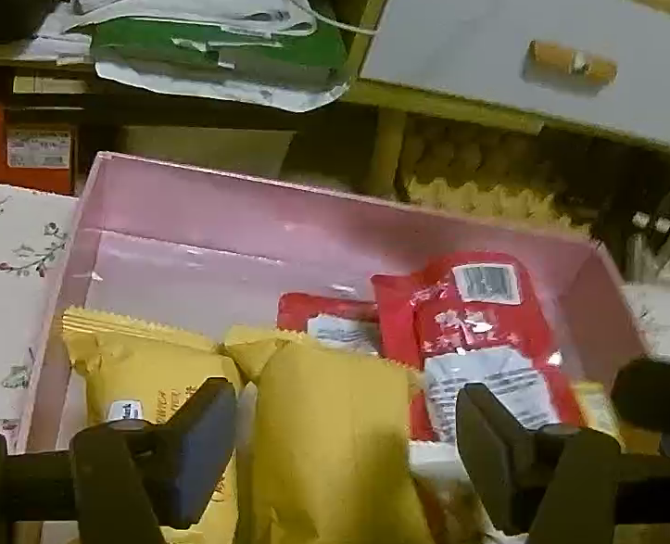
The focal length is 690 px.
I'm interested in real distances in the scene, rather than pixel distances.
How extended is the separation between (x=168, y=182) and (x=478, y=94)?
20.76 inches

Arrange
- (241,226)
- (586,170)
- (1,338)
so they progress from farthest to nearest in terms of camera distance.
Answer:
(586,170)
(241,226)
(1,338)

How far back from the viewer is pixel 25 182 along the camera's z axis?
27.82 inches

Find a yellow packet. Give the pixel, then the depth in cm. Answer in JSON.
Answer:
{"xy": [338, 484], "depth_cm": 18.3}

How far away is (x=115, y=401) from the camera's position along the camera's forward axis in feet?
0.66

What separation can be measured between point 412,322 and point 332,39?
17.92 inches

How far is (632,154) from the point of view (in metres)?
0.94

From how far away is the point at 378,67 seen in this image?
69.6 centimetres

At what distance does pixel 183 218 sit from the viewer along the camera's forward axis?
1.012ft

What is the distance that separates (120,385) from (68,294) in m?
0.06

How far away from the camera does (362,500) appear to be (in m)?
0.18

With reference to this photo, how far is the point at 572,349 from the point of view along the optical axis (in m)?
0.35

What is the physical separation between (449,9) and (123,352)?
55.5 centimetres

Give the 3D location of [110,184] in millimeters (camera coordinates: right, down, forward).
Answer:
(-98, -37, 290)

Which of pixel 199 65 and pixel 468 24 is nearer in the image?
pixel 199 65

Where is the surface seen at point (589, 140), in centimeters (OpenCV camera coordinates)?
(39.6, -20.2, 101.1)

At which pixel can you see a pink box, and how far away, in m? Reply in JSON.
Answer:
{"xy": [145, 197], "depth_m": 0.299}

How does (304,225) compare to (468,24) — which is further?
(468,24)

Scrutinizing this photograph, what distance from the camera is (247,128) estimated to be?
0.73m
